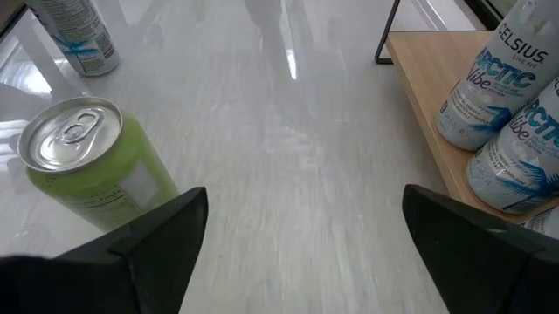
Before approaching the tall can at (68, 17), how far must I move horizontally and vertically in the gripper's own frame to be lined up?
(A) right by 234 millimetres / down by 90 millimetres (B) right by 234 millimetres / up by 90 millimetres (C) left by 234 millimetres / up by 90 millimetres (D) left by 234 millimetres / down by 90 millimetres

(C) left by 234 millimetres / up by 90 millimetres

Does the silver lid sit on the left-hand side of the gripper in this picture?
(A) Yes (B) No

(A) Yes

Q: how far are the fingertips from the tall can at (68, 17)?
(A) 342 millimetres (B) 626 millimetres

(A) 342 millimetres

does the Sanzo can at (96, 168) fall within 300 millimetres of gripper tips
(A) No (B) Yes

(B) Yes

